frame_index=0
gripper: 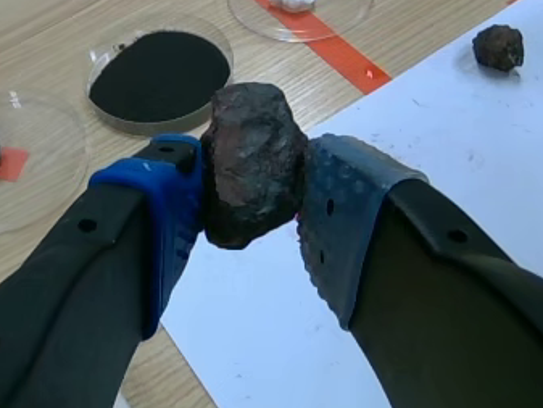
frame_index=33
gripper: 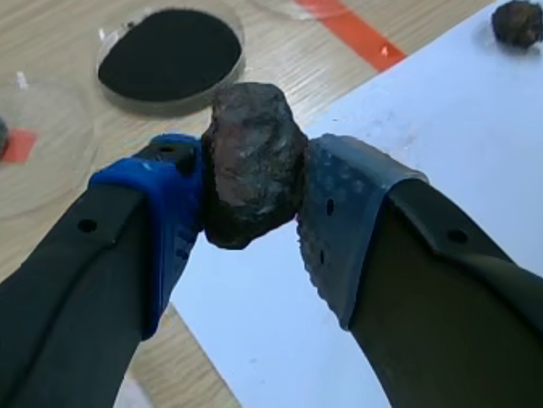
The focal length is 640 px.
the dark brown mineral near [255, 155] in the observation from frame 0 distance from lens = 125mm.
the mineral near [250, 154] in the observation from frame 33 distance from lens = 124mm.
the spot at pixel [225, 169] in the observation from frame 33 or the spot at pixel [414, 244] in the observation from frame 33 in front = The spot at pixel [414, 244] in the observation from frame 33.
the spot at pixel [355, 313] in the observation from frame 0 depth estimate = 124mm.
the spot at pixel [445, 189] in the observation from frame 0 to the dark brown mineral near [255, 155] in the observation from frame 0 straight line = 214mm.
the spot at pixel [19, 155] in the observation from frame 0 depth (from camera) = 329mm.
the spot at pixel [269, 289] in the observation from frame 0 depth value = 291mm.
